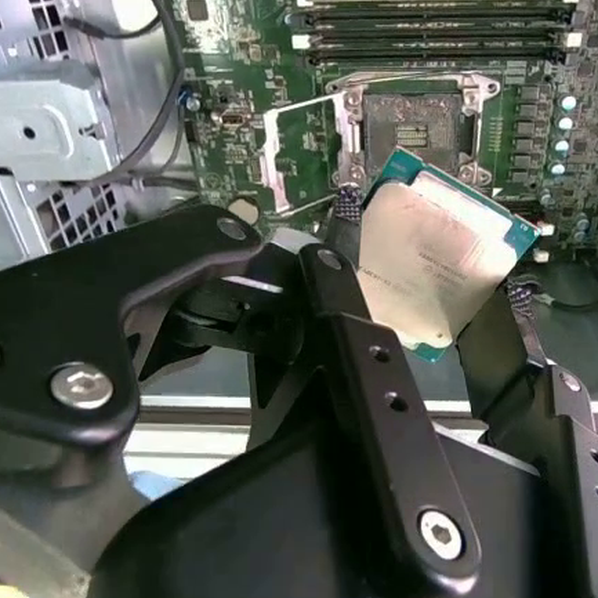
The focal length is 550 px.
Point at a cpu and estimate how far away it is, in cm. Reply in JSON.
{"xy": [442, 260], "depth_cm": 14.6}
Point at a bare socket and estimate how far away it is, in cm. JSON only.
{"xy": [406, 122], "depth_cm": 33.4}
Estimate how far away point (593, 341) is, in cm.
31.6
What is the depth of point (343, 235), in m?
0.131
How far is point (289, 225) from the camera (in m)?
0.380
